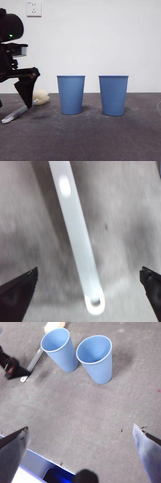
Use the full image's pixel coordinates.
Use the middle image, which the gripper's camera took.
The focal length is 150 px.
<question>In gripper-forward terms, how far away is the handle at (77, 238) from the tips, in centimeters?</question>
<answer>2.3 centimetres</answer>
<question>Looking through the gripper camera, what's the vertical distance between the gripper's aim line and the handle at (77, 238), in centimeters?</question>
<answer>up: 2.4 centimetres</answer>
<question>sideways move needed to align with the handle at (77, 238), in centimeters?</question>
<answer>left: 1.2 centimetres</answer>
